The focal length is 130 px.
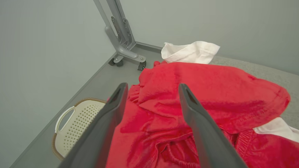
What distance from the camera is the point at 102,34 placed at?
674 mm

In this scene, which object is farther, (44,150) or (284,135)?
(44,150)

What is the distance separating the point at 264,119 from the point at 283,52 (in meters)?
0.47

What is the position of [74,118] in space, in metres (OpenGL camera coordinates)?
(-0.322, -0.152, -0.546)

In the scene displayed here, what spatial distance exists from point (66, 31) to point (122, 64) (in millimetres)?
323

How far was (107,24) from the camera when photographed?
26.33 inches

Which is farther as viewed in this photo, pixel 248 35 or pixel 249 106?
pixel 248 35

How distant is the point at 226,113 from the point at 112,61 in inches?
28.84

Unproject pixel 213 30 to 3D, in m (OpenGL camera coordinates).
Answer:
(0.259, 0.217, -0.507)

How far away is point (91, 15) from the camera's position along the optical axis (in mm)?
584

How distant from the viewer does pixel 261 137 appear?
0.15 meters

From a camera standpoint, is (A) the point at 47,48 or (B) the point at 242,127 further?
(A) the point at 47,48

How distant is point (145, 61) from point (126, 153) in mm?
618

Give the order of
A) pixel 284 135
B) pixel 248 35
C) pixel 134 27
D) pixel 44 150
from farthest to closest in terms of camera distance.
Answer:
pixel 134 27 > pixel 44 150 > pixel 248 35 > pixel 284 135

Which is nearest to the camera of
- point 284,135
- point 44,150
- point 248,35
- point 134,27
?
point 284,135

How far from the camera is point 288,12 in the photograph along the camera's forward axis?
33.6 centimetres

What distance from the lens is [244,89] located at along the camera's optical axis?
5.90 inches

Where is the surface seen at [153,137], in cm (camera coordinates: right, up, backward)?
(0.5, -7.1, -16.9)

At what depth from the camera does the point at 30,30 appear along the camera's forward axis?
0.41 m

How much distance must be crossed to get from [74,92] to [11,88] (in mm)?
254

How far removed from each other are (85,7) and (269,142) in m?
0.71

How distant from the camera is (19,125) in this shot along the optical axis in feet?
1.58

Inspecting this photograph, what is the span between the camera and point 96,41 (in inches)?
26.14
